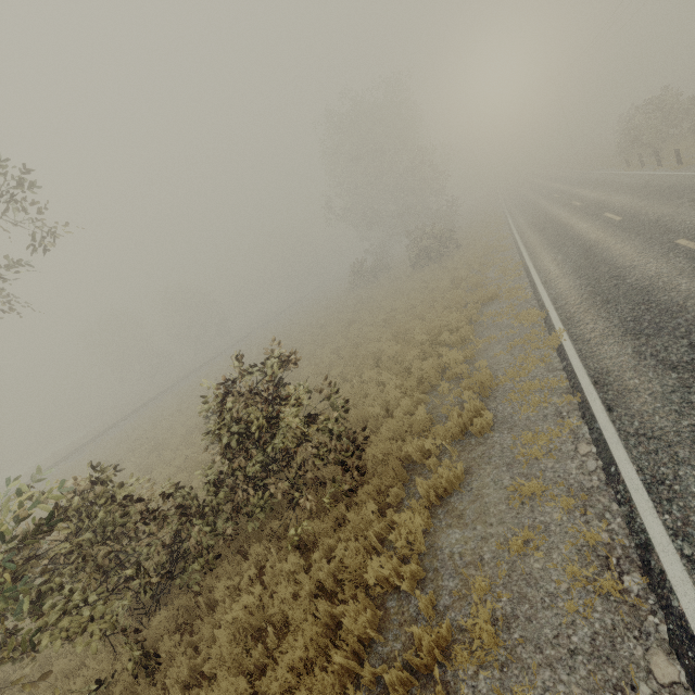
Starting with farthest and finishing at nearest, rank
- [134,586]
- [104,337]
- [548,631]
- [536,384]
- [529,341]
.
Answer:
[104,337], [529,341], [536,384], [134,586], [548,631]

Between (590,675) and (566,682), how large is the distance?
0.23 m

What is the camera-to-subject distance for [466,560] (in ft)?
16.3

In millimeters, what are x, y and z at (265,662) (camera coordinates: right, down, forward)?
(-1246, 4794, 5281)

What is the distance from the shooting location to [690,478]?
4.29 metres

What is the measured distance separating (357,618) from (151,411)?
31584 millimetres

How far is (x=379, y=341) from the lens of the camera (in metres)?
16.4

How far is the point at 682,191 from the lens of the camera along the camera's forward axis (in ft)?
45.4

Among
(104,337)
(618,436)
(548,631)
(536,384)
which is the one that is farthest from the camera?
(104,337)

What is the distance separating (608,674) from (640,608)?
2.43ft

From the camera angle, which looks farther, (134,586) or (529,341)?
(529,341)

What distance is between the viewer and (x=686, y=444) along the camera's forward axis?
467 centimetres

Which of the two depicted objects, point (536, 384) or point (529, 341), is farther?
point (529, 341)

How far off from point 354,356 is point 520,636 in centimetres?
1222

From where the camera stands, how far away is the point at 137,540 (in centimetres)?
697

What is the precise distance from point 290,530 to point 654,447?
20.2ft

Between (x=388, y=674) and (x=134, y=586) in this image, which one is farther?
(x=134, y=586)

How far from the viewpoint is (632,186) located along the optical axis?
18578 mm

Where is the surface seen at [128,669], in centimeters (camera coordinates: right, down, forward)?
(-358, 527, 568)
